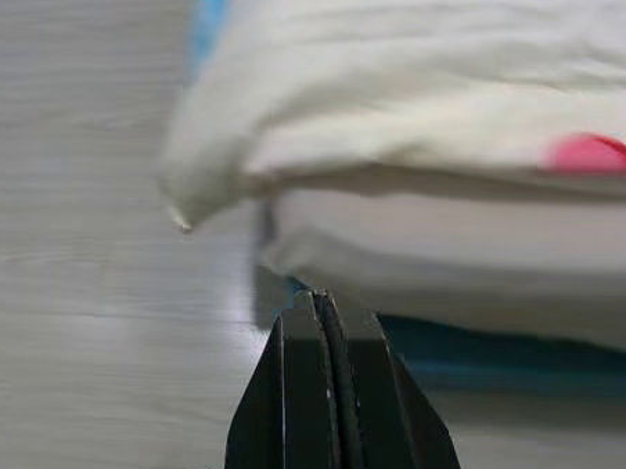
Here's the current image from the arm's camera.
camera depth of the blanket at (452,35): 33.3 centimetres.
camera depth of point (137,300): 80.2 centimetres.
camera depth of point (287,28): 35.2 centimetres.
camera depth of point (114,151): 86.5 centimetres.
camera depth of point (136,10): 93.7 centimetres.
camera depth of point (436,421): 7.8 centimetres.
